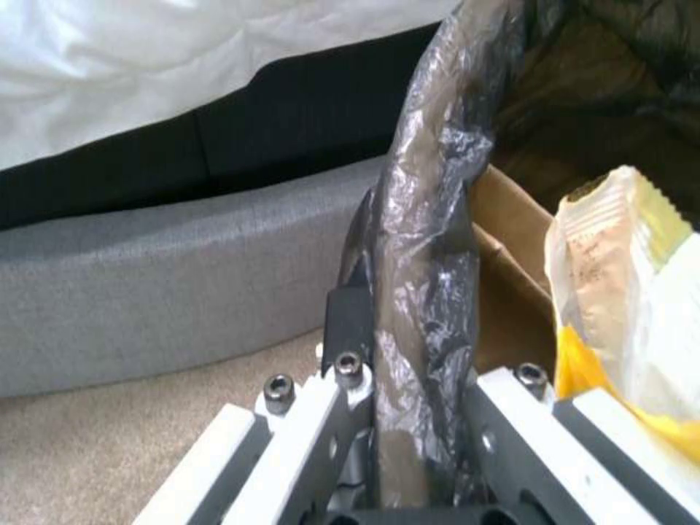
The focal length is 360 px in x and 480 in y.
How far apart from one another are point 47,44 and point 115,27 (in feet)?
0.120

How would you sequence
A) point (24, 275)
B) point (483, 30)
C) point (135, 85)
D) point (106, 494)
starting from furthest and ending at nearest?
point (106, 494)
point (24, 275)
point (135, 85)
point (483, 30)

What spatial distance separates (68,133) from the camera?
24.4 cm

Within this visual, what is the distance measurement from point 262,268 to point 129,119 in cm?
15.6

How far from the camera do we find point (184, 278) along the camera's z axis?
1.148ft

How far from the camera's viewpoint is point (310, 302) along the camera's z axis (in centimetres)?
42.7

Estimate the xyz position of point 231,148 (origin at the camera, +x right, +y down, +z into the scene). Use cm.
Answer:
(-11.3, -8.4, 34.2)

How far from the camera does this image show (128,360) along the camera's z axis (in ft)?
1.329

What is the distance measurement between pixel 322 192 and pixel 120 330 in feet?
0.782

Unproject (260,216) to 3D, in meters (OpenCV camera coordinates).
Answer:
(-0.086, -0.035, 0.347)

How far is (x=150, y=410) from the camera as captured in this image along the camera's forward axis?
0.414 metres

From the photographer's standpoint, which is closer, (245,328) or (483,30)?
(483,30)

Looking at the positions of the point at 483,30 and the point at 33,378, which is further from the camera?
the point at 33,378

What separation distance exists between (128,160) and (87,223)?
62mm

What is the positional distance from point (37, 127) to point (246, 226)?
158mm

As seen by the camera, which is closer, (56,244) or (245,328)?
(56,244)

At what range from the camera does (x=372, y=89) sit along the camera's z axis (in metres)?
0.357

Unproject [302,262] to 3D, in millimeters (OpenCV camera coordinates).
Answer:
(-50, -2, 383)

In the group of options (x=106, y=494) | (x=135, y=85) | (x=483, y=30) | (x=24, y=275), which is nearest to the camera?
(x=483, y=30)

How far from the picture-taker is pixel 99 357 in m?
0.390

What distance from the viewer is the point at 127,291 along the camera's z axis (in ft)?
1.127

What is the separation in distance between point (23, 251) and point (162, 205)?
0.114 m

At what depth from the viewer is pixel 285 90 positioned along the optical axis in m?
0.325
